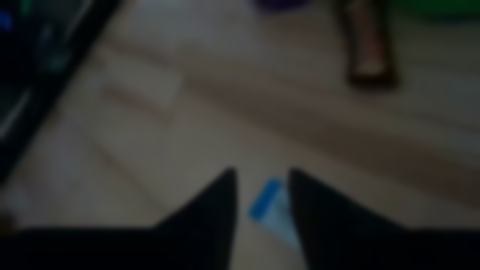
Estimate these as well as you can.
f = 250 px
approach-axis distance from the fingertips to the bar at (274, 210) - 0.059 meters
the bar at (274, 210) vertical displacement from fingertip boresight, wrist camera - 0.063 meters down
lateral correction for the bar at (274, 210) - right
